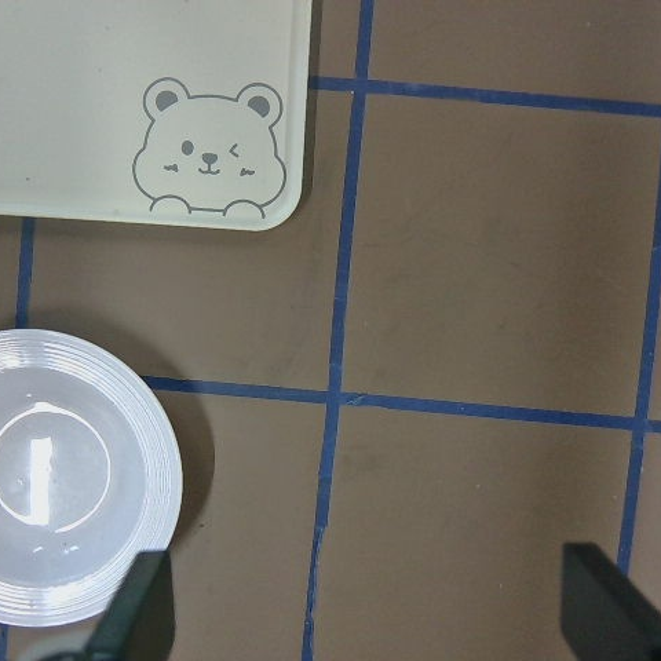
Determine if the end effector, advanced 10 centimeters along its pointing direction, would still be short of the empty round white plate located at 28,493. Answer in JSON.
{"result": true}
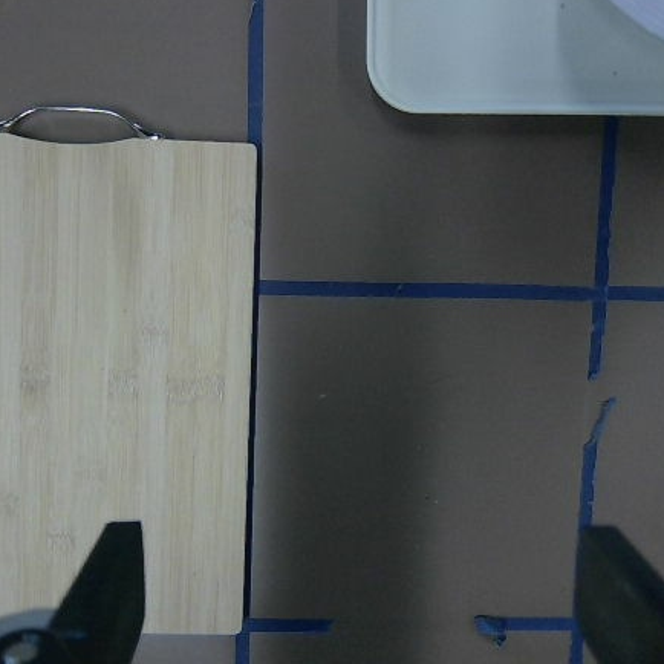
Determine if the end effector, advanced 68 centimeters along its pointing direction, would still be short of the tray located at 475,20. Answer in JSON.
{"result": false}
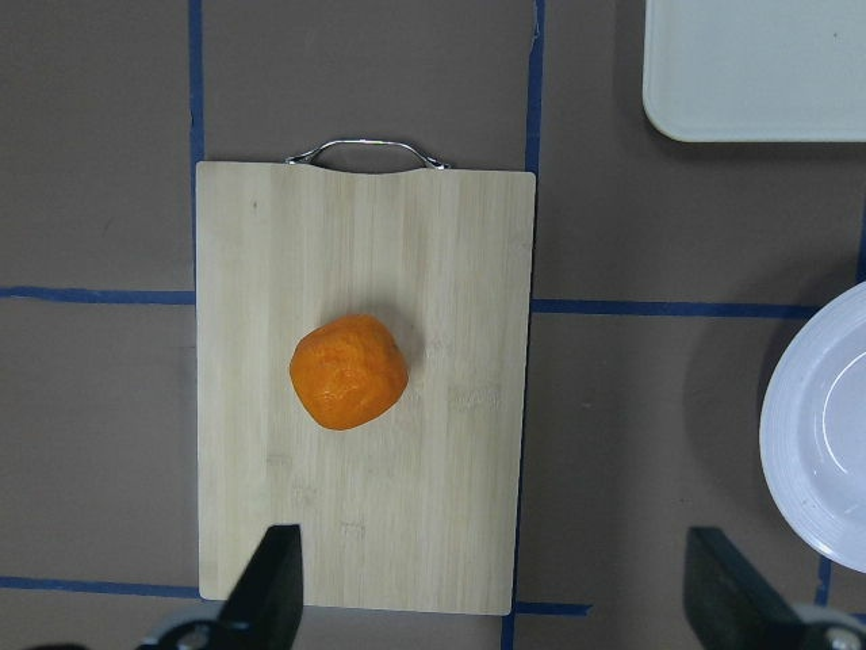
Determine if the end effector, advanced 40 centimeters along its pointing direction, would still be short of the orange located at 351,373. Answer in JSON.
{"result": false}
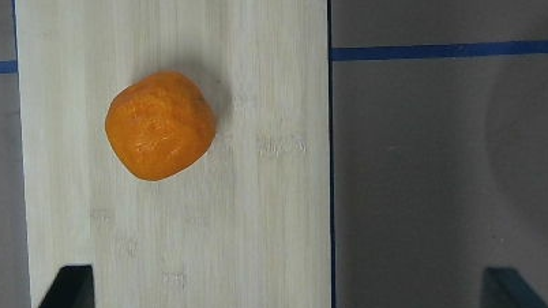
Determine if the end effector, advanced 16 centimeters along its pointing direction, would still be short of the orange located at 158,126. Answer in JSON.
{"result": true}
